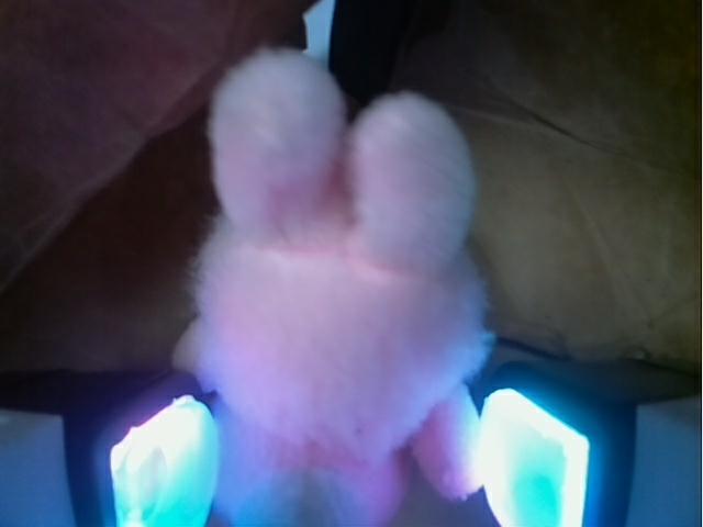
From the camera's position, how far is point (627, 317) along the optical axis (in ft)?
0.25

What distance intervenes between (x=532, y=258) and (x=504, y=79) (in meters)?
0.04

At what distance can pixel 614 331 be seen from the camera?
75 millimetres

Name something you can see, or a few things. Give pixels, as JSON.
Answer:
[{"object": "pink bunny", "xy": [346, 318]}]

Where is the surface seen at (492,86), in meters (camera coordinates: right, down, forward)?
(0.037, -0.043, 0.082)

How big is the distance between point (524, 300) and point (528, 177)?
0.097 feet

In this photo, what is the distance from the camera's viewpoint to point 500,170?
86mm

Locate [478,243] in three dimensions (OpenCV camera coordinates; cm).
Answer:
(3.4, -0.6, 8.6)

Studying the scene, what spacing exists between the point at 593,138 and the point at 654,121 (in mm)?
15

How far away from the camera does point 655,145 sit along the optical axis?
0.259 feet

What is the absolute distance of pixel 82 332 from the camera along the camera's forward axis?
0.07m

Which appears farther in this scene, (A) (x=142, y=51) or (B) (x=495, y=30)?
(B) (x=495, y=30)

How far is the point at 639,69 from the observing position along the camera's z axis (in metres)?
0.07

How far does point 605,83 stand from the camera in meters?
0.08

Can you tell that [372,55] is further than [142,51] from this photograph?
Yes

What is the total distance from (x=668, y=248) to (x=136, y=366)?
0.12 m

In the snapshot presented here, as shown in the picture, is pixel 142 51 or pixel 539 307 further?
pixel 539 307

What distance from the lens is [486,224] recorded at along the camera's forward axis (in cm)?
8.6
